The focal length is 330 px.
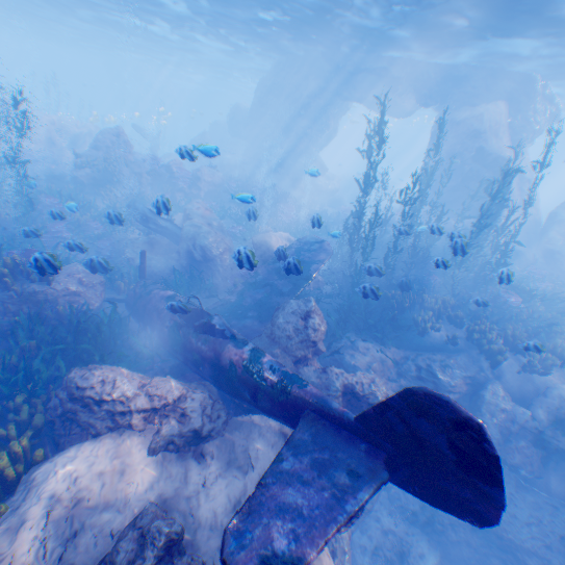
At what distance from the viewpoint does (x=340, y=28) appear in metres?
19.6

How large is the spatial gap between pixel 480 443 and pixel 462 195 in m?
22.1

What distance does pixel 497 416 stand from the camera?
10619 mm

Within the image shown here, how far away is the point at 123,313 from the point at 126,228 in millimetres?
8966

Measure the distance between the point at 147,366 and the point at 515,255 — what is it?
2274cm

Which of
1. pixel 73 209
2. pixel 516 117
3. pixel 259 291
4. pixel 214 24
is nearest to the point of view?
pixel 259 291

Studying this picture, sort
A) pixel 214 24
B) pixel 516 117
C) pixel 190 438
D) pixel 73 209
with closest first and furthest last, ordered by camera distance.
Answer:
pixel 190 438 < pixel 73 209 < pixel 516 117 < pixel 214 24

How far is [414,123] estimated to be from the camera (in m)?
63.8

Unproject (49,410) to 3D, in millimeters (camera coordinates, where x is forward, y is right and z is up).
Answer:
(6686, -4592, -2500)

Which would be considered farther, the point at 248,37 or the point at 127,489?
the point at 248,37

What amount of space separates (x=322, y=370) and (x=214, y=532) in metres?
4.05

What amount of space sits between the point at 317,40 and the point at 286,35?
2.33m

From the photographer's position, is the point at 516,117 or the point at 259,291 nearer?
the point at 259,291

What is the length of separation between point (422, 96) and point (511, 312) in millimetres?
17091

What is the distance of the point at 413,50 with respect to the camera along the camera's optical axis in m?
21.0

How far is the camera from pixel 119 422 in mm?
6318

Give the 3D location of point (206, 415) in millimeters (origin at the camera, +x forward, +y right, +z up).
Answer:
(6876, -1541, -2675)

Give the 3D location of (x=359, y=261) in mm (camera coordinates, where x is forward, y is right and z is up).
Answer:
(18319, 4235, 1193)

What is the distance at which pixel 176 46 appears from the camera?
3440 cm

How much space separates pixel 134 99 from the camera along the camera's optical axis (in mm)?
55889

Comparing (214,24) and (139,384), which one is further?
(214,24)

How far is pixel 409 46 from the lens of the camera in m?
20.4

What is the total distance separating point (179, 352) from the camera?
853 cm
